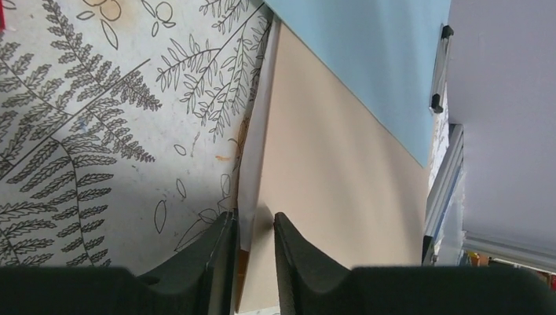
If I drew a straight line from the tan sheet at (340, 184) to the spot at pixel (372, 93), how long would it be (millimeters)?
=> 75 mm
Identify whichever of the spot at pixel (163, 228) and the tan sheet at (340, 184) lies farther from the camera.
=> the tan sheet at (340, 184)
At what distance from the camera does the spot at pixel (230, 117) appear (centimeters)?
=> 14.7 cm
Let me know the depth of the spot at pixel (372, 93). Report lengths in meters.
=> 0.246 m
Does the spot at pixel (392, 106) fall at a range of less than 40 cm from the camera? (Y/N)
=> Y
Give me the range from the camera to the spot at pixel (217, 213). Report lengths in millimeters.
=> 147 mm
